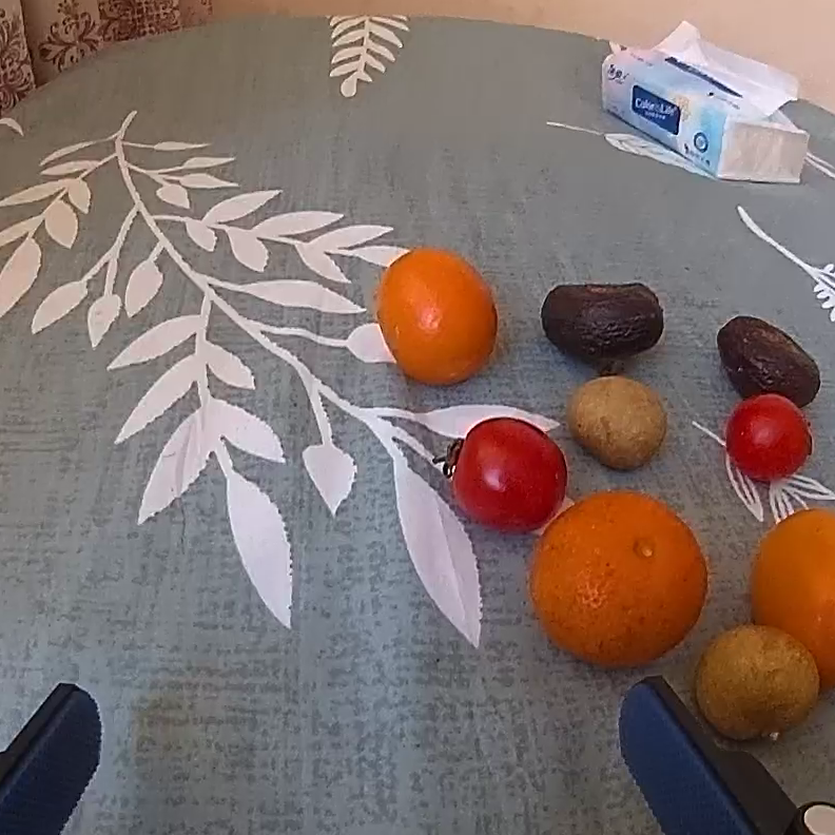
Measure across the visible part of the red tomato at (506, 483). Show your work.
True span ~ 2.7 cm
Endpoints: (489, 525), (532, 425)
Span in the image = sqrt((532 - 489)**2 + (525 - 425)**2) = 109 px
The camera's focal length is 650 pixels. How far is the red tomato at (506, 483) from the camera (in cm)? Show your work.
Distance from the camera = focal length * true span / span in the image = 650 * 2.7 / 109 = 16.1 cm
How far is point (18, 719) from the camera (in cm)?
12.5
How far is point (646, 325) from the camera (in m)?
0.18
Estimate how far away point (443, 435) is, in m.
0.18
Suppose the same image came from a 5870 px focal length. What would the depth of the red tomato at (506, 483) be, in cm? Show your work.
Distance from the camera = focal length * true span / span in the image = 5870 * 2.7 / 109 = 145.4 cm
